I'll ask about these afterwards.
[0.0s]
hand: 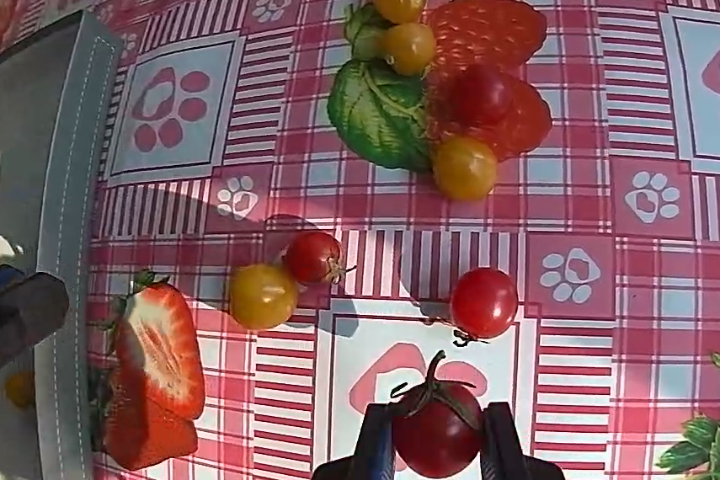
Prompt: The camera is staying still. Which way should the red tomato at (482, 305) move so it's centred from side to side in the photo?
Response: left

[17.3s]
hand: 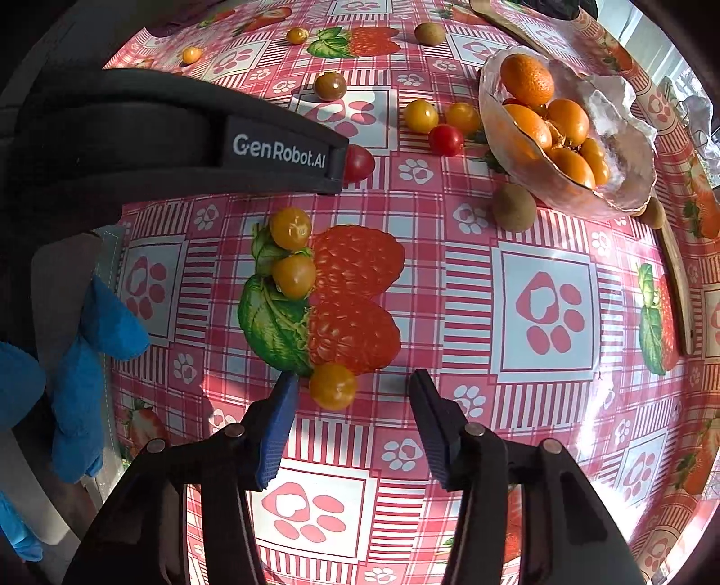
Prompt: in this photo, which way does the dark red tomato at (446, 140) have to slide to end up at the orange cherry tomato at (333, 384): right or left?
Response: left

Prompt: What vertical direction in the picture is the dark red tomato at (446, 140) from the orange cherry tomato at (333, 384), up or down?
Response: up

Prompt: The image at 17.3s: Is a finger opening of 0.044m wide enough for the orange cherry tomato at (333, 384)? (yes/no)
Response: yes

